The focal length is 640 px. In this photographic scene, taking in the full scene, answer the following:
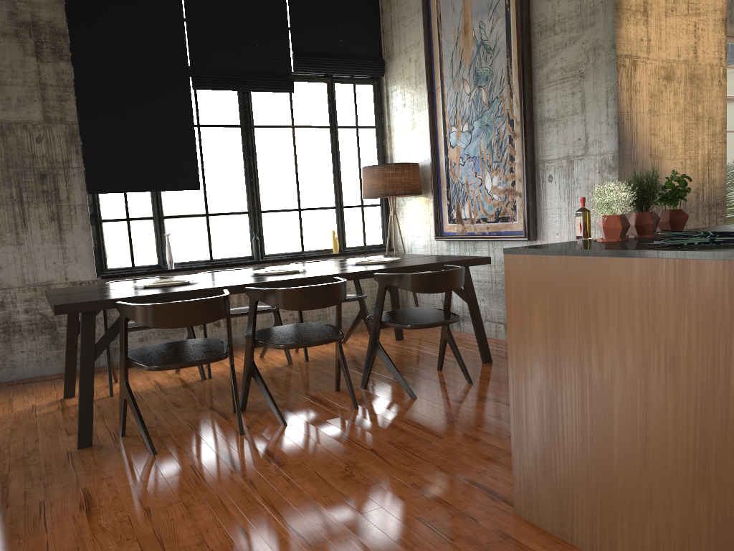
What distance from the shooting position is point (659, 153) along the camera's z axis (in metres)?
5.65

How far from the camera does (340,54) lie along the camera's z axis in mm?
8128

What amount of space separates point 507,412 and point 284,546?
218 centimetres

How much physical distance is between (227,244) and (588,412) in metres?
5.88

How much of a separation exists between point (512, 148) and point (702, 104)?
1.74 metres

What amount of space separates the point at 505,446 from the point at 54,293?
12.3 feet

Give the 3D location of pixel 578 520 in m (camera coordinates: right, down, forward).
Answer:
(0.88, 0.94, 2.65)

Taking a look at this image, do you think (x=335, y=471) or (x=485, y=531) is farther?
(x=335, y=471)

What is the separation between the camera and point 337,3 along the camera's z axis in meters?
8.07

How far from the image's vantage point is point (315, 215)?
27.0ft

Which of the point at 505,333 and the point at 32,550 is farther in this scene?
the point at 505,333

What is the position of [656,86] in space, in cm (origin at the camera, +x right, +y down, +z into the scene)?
(253, -183, 556)

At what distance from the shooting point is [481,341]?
5987 mm

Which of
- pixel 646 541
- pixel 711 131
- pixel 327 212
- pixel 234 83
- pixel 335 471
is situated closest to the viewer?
pixel 646 541

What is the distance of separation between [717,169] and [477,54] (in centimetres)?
264

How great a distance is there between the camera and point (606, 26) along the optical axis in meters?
5.35

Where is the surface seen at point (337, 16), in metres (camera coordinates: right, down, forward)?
(-0.37, -3.56, 8.08)

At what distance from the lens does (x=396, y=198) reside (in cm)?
794

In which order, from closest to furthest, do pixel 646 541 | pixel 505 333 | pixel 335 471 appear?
pixel 646 541 → pixel 335 471 → pixel 505 333

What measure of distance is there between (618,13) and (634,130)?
96 centimetres

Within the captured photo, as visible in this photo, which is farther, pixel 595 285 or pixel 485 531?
pixel 485 531

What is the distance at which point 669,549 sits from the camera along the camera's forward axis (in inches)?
89.6

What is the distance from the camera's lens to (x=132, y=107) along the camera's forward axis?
700 cm
